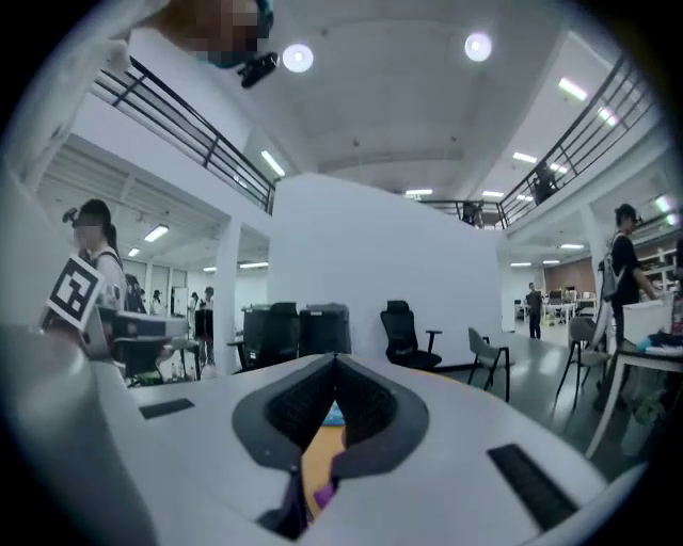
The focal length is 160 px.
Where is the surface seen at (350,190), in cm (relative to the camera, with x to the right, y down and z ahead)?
(23.8, -148.1, 258.4)

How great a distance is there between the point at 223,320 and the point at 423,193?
25.852 ft

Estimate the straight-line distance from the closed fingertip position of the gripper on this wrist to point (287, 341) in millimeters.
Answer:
1751

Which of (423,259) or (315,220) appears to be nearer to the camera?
(423,259)

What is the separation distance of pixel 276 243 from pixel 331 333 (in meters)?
1.957

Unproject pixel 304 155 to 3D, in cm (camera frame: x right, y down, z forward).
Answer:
(-101.4, -381.6, 433.2)

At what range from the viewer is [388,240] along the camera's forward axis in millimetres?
2323

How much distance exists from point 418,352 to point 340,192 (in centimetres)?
273.4

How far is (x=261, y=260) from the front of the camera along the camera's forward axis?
442.3 centimetres

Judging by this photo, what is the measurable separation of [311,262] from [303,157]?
3.907m

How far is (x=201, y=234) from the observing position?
2810 mm

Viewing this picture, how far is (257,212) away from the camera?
2.545 m

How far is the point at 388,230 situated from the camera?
7.687ft

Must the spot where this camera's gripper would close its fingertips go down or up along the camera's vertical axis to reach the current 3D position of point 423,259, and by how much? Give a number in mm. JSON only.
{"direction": "up", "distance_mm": 287}

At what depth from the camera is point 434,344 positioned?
1.979m

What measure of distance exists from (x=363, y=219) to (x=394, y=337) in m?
1.795

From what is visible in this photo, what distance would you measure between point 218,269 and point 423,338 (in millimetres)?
3047

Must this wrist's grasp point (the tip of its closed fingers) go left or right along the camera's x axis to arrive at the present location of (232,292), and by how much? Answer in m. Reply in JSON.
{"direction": "left", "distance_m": 1.473}

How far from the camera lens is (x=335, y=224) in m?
2.552

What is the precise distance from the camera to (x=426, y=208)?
2.264 metres

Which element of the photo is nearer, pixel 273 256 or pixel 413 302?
pixel 413 302

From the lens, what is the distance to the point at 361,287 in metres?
2.324

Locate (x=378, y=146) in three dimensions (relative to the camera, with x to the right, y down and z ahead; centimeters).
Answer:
(138.4, -431.1, 442.4)

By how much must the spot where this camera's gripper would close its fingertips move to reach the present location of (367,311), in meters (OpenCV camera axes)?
(0.450, 0.470, 2.148)
